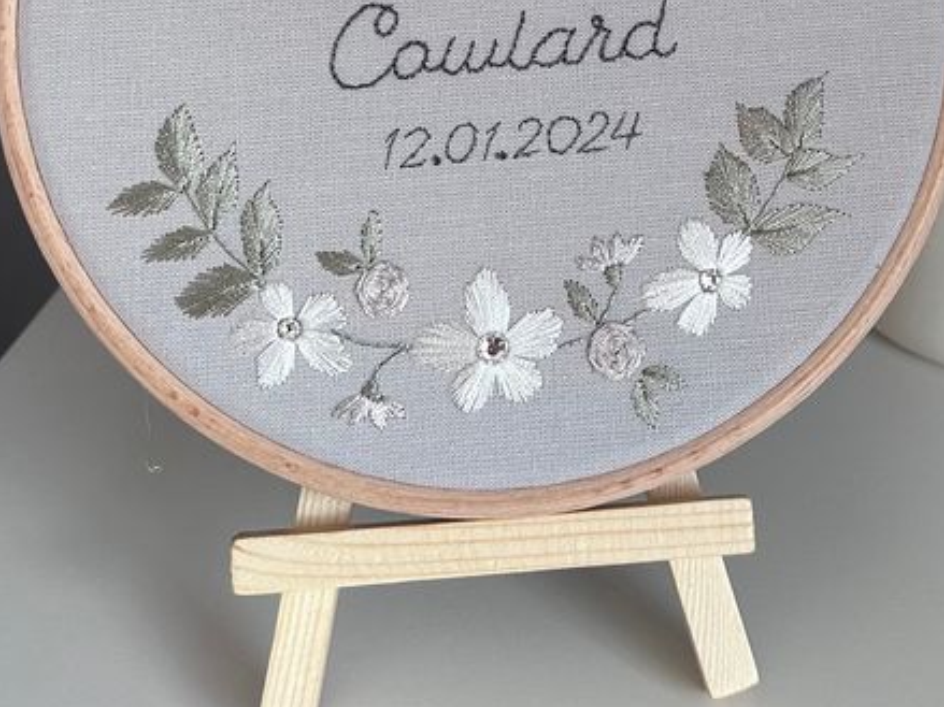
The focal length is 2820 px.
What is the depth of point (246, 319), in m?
0.544
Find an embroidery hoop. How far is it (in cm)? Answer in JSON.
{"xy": [336, 473], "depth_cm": 54.3}
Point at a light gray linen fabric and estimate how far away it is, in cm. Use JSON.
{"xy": [484, 209], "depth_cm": 54.8}
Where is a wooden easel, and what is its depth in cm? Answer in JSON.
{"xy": [484, 551], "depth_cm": 54.9}
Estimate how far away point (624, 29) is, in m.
0.552
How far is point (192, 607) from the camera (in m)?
0.584
